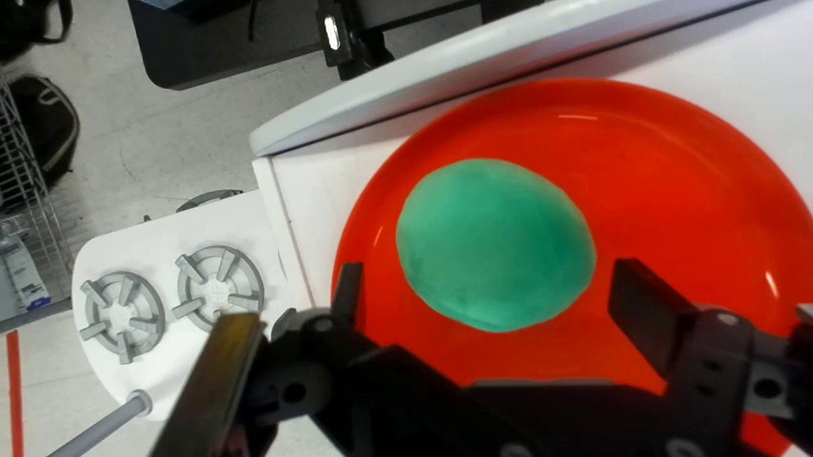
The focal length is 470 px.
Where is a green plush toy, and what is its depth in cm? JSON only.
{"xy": [495, 244], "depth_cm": 14.5}
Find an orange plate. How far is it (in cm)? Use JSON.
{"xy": [692, 191], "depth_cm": 17.7}
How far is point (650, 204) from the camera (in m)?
0.183
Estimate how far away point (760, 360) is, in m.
0.108
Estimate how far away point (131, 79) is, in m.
1.158
